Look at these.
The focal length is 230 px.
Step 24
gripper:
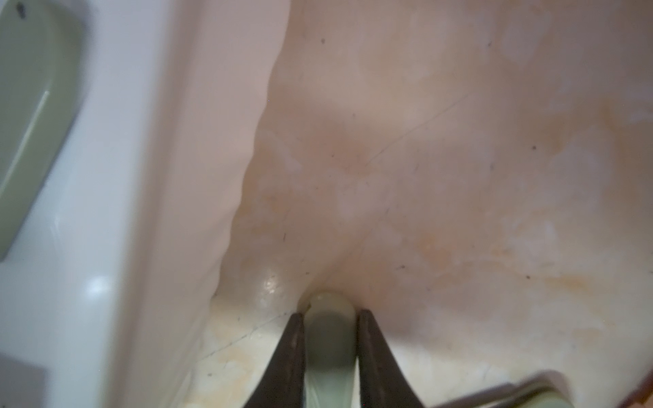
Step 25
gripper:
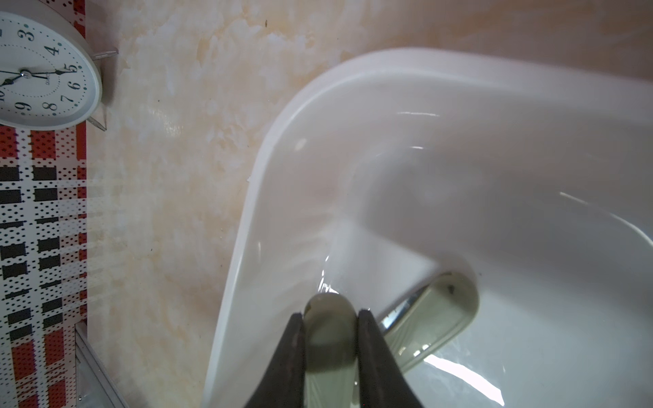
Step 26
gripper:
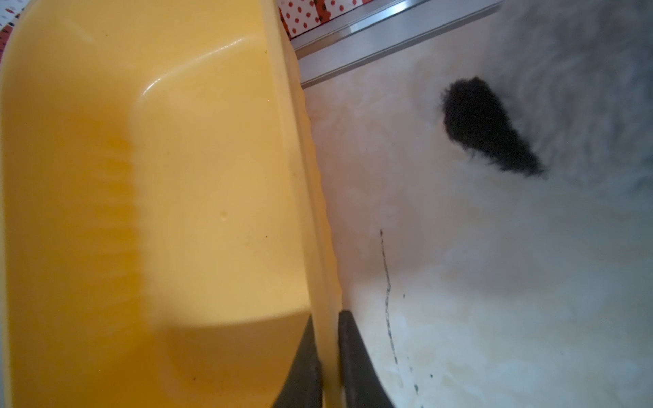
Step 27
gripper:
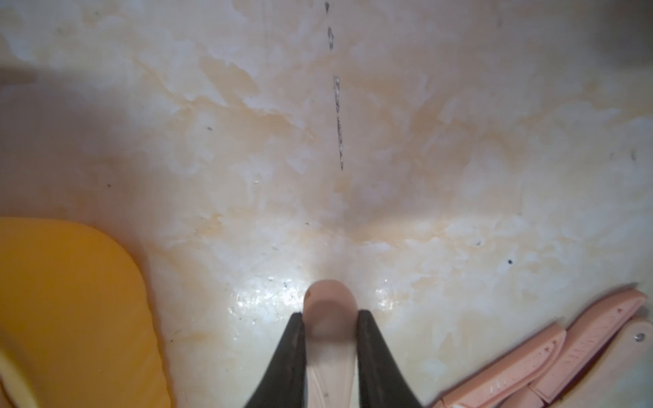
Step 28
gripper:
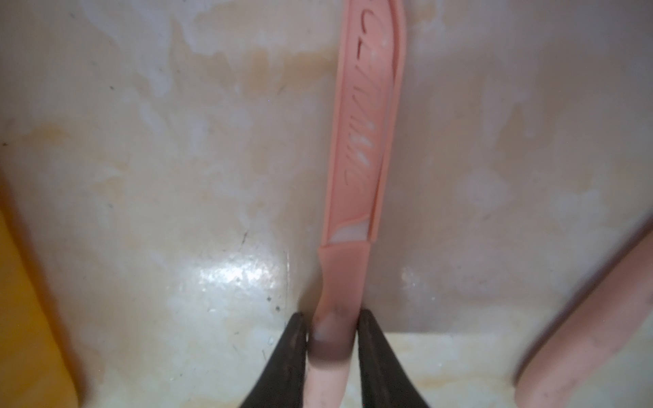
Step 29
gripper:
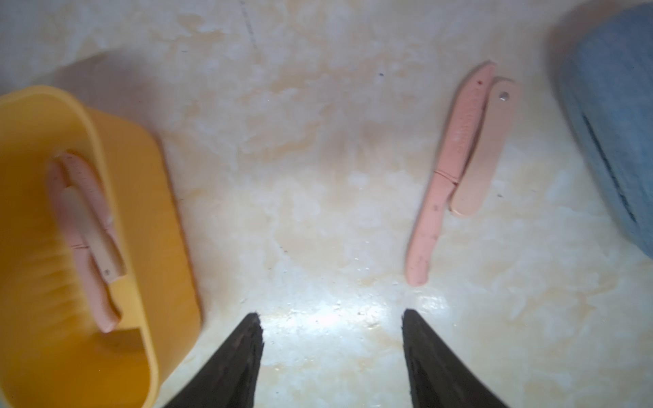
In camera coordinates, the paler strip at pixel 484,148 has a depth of 18.1 cm.
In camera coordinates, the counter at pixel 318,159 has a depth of 20.5 cm.
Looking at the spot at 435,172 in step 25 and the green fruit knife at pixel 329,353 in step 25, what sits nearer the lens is the green fruit knife at pixel 329,353 in step 25.
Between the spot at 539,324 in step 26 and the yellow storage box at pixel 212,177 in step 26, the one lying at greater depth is the yellow storage box at pixel 212,177 in step 26.
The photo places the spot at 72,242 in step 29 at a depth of 24.5 cm.
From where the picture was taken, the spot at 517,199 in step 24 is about 8.6 cm away.
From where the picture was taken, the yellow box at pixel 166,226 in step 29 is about 20.8 cm away.
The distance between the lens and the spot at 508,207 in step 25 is 10.1 cm.
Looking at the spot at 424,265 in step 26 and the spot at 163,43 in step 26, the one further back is the spot at 163,43 in step 26.
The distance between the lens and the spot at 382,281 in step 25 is 13.3 cm.
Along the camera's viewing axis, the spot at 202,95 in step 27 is 11.3 cm out.
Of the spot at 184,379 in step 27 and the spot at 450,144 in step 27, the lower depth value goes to the spot at 450,144 in step 27.
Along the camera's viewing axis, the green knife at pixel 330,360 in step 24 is 8.1 cm out.
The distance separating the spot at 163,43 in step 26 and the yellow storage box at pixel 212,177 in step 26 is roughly 8.6 cm.
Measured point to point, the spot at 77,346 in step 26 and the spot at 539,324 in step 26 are 24.9 cm apart.
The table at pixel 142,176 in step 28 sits 8.5 cm from the camera.
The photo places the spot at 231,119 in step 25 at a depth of 18.3 cm.
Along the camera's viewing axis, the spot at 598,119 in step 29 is 14.6 cm out.
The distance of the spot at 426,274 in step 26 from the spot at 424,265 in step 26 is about 0.5 cm.
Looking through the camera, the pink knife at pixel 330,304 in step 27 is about 9.0 cm away.
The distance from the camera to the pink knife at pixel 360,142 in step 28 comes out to 7.6 cm.
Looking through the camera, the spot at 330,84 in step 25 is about 6.8 cm away.
